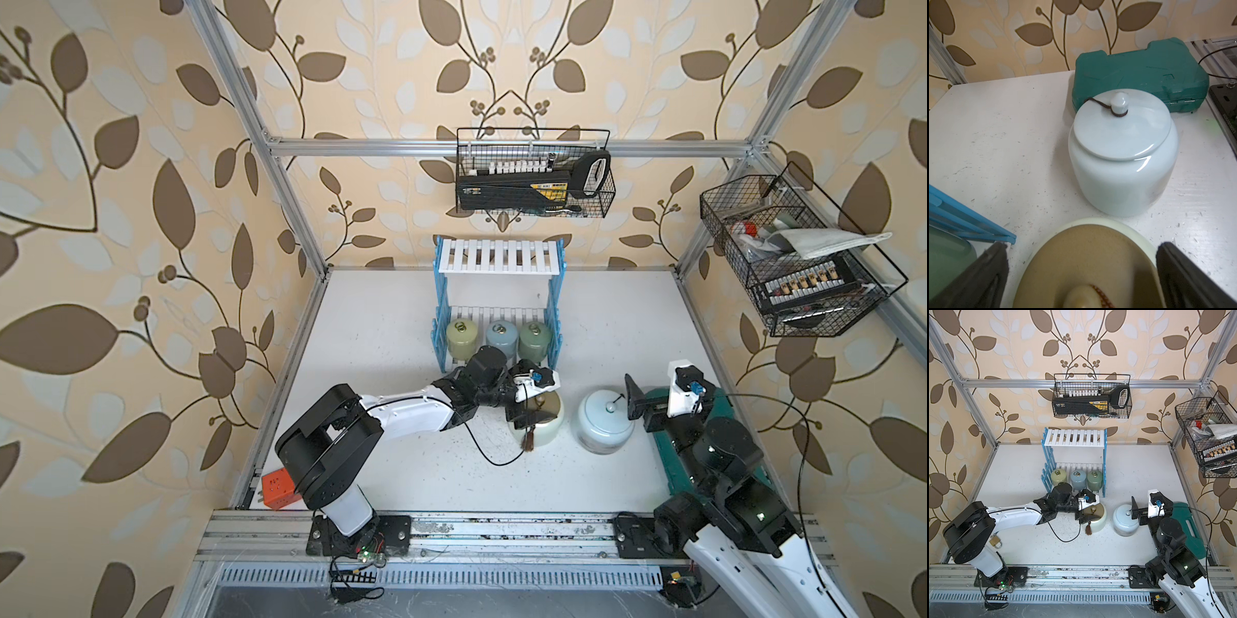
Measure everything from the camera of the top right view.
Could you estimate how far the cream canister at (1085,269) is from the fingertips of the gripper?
2.0cm

